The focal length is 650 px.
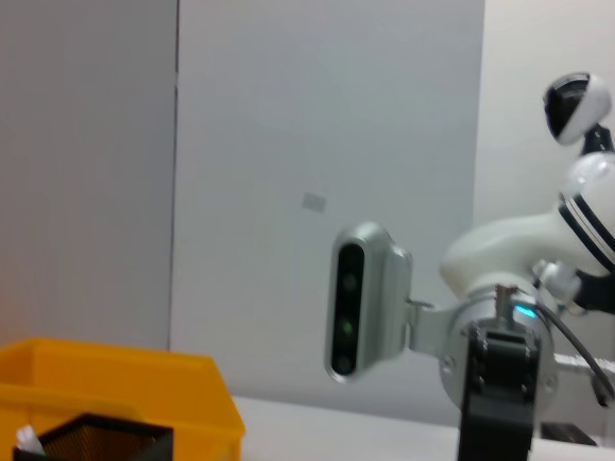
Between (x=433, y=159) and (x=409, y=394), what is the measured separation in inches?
12.02

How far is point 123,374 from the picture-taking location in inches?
23.18

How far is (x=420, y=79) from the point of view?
2.697 feet

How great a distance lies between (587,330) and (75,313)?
2274mm

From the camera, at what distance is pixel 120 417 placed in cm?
44.6

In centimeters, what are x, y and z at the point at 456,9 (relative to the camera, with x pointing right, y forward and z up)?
(18.3, 81.0, 27.3)

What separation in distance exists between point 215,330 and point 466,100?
1.478 feet

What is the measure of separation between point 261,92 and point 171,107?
0.408 feet

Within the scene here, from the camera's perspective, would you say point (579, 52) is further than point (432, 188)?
Yes

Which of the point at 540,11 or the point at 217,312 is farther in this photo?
the point at 540,11

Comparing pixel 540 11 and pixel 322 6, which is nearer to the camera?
pixel 322 6

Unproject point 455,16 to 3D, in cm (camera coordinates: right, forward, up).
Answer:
(18.2, 81.1, 26.5)

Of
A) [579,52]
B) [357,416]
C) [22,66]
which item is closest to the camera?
[22,66]

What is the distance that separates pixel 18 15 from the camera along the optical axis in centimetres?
57.8

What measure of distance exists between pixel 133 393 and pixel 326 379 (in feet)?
1.106

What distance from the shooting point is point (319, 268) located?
859 mm

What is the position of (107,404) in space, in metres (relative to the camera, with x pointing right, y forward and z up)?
(-0.139, 0.450, -0.121)

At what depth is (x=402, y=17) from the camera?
2.697 feet

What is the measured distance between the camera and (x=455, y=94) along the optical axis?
0.815 metres

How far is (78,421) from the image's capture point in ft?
1.444

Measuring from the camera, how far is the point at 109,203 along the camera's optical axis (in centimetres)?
73.9

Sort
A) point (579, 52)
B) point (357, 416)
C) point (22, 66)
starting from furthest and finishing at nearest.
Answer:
point (579, 52) > point (357, 416) > point (22, 66)

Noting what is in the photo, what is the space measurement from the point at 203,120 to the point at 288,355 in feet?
1.114
